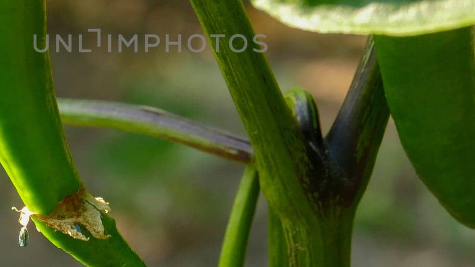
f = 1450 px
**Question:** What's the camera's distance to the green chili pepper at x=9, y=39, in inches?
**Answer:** 8.9

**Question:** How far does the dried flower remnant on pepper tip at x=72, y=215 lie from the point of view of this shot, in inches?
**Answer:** 9.4

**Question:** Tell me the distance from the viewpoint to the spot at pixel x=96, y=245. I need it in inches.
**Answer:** 9.4

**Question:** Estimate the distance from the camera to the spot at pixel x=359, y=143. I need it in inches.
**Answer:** 10.0

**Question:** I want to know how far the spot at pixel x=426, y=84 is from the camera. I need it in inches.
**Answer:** 9.2

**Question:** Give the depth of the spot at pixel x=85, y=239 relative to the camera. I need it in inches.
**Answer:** 9.4

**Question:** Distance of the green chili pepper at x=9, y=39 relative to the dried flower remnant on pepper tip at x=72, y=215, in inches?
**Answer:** 1.3

